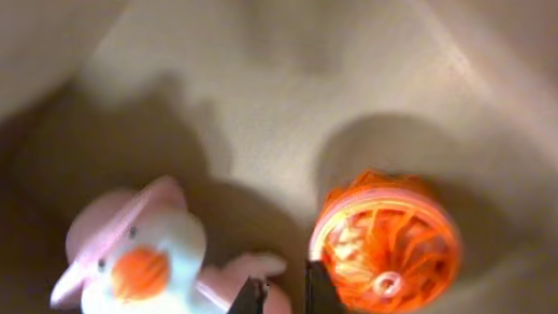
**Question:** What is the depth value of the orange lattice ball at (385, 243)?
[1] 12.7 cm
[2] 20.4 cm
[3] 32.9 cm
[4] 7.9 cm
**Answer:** [1]

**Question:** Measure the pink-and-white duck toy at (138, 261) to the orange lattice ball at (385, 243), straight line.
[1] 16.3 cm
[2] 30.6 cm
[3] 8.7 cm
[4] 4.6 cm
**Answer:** [3]

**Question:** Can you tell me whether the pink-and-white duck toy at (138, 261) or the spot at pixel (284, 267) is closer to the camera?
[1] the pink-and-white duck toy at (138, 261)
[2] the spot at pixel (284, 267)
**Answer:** [1]

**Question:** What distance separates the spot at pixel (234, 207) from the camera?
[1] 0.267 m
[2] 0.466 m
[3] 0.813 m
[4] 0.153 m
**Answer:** [4]

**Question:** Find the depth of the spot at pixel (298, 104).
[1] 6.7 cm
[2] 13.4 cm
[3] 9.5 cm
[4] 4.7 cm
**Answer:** [2]

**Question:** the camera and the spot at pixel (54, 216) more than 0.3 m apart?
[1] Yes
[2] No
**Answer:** [2]

